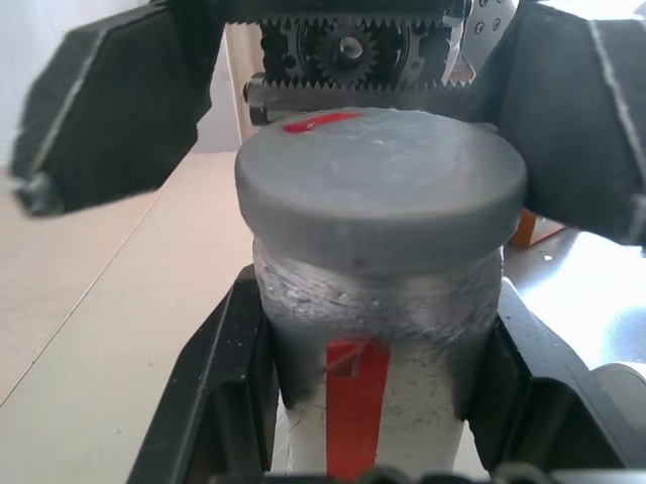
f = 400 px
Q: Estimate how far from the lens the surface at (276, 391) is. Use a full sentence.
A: In camera coordinates, the surface at (276, 391) has a depth of 79 millimeters.
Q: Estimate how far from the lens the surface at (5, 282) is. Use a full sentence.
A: In camera coordinates, the surface at (5, 282) has a depth of 396 millimeters.
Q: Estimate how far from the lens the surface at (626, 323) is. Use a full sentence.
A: In camera coordinates, the surface at (626, 323) has a depth of 382 millimeters.
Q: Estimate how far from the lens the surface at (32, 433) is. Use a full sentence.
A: In camera coordinates, the surface at (32, 433) has a depth of 250 millimeters.
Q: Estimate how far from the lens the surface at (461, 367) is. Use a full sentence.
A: In camera coordinates, the surface at (461, 367) has a depth of 67 millimeters.
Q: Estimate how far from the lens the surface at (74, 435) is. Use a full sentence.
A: In camera coordinates, the surface at (74, 435) has a depth of 247 millimeters.
